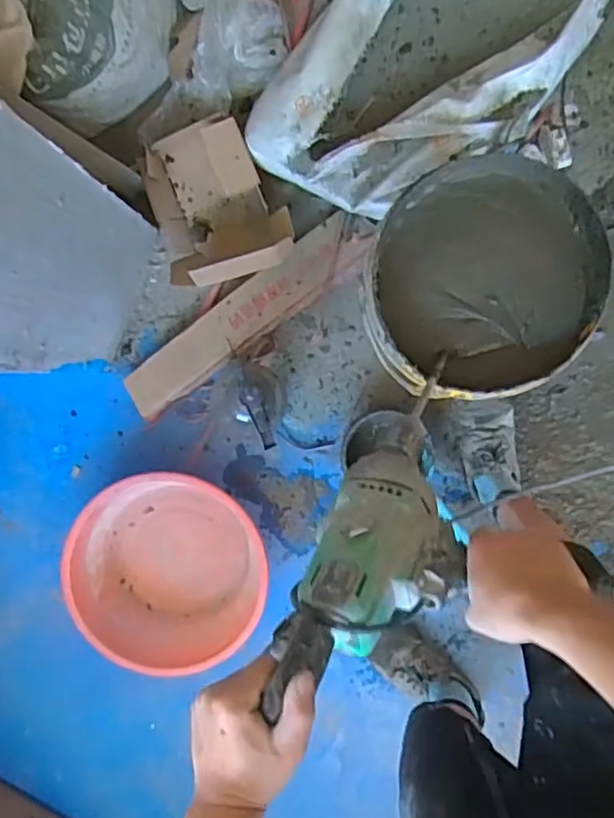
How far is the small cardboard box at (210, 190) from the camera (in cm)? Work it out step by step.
Endpoints: (197, 121), (239, 278)
True span ~ 27.9 cm
Span in pixels = sqrt((239 - 197)**2 + (278 - 121)**2) = 163 px
Focal length ~ 650 px
Depth = focal length * true span / span in pixels = 650 * 27.9 / 163 = 111.3 cm
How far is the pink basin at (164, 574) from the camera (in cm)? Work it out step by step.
Endpoints: (61, 574), (268, 574)
True span ~ 36.4 cm
Span in pixels = 268 - 61 = 207 px
Depth = focal length * true span / span in pixels = 650 * 36.4 / 207 = 114.3 cm
